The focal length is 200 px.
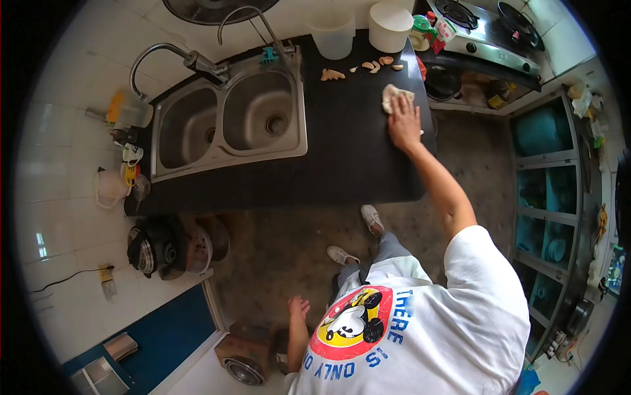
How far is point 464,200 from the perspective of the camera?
0.318 meters

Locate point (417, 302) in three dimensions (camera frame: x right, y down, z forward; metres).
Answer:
(0.118, 0.126, 0.208)

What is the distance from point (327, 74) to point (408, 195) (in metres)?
0.432

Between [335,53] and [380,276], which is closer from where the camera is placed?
[380,276]

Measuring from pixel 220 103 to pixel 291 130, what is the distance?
0.299m

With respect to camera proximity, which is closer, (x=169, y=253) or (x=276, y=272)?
(x=169, y=253)

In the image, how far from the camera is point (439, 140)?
1214 mm

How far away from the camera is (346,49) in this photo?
1.602 feet

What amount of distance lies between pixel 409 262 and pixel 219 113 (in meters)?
0.758

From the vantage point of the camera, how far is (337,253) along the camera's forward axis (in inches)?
51.04

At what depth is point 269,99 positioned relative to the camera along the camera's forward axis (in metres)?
0.712

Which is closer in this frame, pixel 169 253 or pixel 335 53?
pixel 335 53

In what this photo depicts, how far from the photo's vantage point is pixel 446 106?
1082mm

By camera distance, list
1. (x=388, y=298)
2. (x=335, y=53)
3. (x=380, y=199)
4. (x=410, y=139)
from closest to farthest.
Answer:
(x=388, y=298) < (x=410, y=139) < (x=335, y=53) < (x=380, y=199)

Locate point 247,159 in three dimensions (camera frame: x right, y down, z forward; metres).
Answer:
(-0.230, -0.127, 0.577)

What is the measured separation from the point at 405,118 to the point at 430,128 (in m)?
0.098

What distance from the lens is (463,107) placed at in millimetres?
1056

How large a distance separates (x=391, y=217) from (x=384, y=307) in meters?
1.108

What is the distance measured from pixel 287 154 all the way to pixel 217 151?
0.254m

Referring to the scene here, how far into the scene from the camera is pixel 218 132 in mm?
596

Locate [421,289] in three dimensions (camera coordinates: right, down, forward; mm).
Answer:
(134, 119, 230)

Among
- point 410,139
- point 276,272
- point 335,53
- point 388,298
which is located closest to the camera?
point 388,298

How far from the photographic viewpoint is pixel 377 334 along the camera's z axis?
0.694ft
